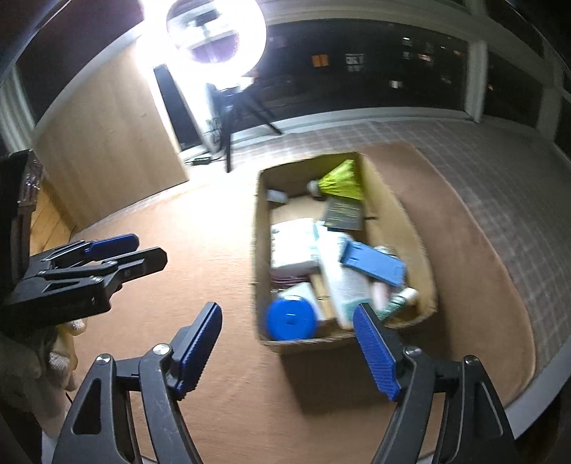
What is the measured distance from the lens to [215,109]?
1.598 ft

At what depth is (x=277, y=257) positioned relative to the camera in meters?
0.26

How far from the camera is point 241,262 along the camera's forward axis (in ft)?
1.04

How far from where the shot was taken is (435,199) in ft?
1.02

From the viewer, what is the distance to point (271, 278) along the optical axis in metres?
0.27

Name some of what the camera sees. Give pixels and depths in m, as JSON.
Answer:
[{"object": "blue round lid", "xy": [291, 319], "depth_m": 0.206}, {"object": "yellow-green shuttlecock", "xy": [339, 180], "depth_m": 0.312}, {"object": "long cardboard box", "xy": [259, 250], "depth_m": 0.256}, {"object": "tripod", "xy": [228, 118], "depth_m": 0.429}]

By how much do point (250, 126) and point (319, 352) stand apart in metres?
0.60

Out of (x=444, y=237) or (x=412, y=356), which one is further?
(x=444, y=237)

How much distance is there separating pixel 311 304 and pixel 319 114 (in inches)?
22.32

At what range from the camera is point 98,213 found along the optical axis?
20.89 inches

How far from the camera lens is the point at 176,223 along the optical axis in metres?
0.41

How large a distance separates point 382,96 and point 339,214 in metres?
0.54

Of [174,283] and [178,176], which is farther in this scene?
[178,176]

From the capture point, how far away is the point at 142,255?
132 millimetres

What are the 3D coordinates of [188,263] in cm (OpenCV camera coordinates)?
(-16.2, 2.7, 33.7)

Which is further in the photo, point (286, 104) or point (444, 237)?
point (286, 104)

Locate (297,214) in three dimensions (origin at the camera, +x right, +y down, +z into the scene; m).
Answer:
(0.016, -0.051, 0.340)

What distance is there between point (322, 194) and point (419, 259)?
0.627ft
